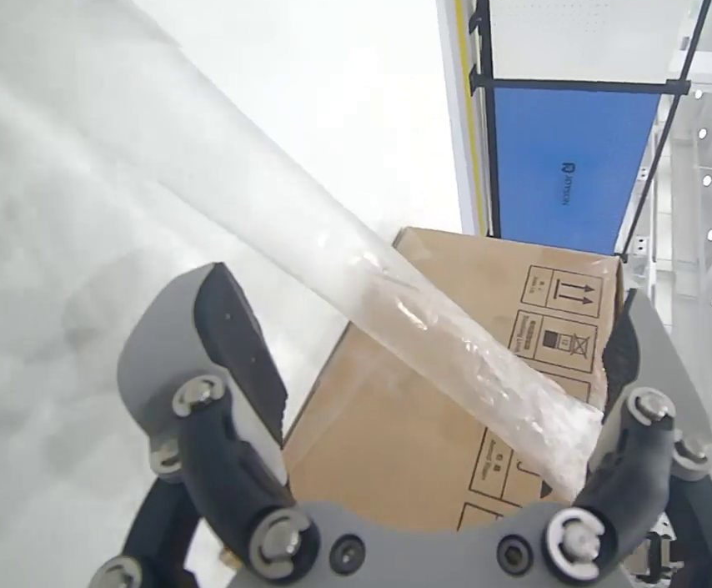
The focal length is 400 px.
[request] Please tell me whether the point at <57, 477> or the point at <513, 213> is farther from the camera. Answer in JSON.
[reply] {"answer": "point at <513, 213>"}
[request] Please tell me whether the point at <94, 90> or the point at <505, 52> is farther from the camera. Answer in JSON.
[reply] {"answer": "point at <505, 52>"}
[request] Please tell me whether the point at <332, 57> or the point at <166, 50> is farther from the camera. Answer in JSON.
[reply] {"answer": "point at <332, 57>"}
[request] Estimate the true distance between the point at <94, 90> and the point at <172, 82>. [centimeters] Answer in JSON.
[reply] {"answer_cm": 2.4}
